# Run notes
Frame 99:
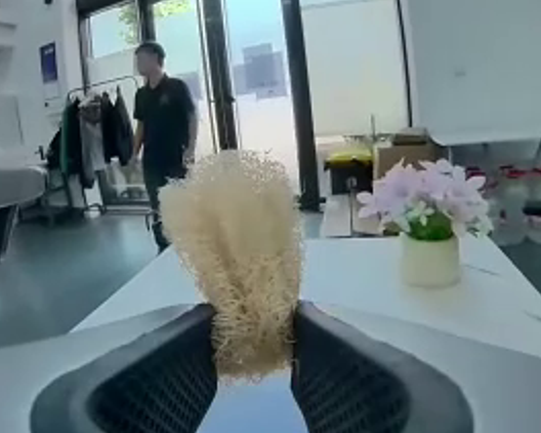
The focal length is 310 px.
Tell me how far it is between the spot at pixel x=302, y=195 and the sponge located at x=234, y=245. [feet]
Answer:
~9.3 feet
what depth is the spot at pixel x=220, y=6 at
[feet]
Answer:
~8.0 feet
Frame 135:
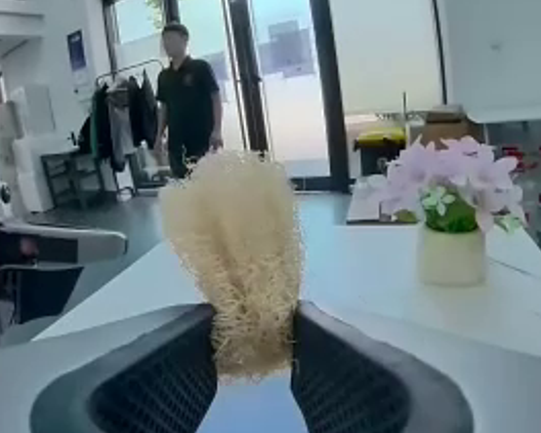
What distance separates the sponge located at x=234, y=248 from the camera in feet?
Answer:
~0.4 feet
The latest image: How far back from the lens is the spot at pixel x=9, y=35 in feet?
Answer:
~8.7 feet
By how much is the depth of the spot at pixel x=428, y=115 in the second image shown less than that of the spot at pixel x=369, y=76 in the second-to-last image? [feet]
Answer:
1.7 feet
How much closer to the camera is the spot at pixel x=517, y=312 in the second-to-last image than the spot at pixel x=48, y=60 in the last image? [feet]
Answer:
8.8 feet
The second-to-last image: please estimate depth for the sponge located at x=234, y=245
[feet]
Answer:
~0.3 feet
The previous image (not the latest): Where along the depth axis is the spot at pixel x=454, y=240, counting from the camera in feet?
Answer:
~1.5 feet
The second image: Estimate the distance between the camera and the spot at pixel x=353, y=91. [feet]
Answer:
~8.1 feet
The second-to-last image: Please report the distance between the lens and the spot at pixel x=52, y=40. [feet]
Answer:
~8.7 feet
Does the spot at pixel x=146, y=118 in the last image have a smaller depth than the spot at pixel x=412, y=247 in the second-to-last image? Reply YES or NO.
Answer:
NO
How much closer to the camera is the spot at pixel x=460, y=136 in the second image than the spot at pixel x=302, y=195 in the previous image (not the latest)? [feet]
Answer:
3.6 feet
